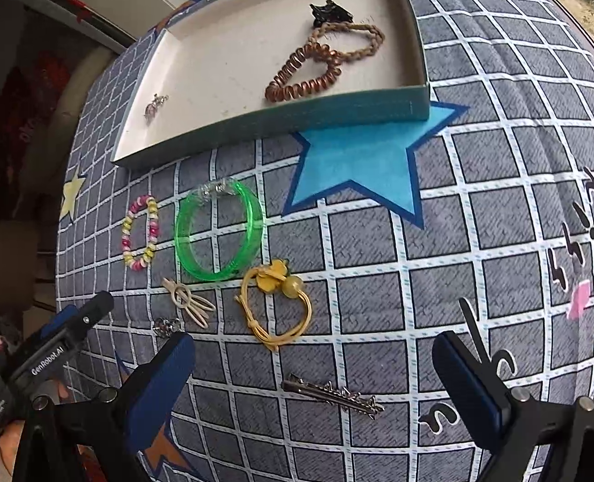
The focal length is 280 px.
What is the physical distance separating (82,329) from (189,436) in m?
0.14

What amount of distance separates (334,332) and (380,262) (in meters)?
0.05

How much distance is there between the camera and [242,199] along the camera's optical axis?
202mm

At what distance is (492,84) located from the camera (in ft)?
0.44

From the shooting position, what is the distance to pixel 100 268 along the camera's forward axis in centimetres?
28.4

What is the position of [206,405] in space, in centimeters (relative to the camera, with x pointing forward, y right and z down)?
(19.3, -7.6, 13.2)

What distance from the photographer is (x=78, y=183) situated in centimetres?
36.1

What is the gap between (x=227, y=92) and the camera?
0.733 feet

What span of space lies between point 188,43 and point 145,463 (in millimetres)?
528

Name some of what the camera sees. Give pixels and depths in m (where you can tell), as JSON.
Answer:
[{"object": "pink-yellow spiral bracelet", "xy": [140, 233]}, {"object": "small silver charm", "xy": [154, 105], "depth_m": 0.264}, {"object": "beige clip", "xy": [189, 301], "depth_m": 0.205}, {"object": "shallow green tray", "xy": [274, 118], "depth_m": 0.172}, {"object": "metal barrette", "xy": [332, 395], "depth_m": 0.150}, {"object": "brown coil hair tie", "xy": [304, 79]}]

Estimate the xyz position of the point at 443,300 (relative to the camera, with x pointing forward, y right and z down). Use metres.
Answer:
(0.138, 0.080, 0.032)

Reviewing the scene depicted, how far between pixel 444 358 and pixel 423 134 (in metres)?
0.13

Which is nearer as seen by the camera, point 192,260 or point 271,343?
point 271,343

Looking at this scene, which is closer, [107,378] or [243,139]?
[243,139]

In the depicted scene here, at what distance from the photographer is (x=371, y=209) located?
0.16 meters

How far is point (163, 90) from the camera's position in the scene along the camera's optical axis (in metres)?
0.28

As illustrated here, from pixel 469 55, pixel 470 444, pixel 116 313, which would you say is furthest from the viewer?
pixel 116 313

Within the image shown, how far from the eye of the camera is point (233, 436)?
18.0 cm
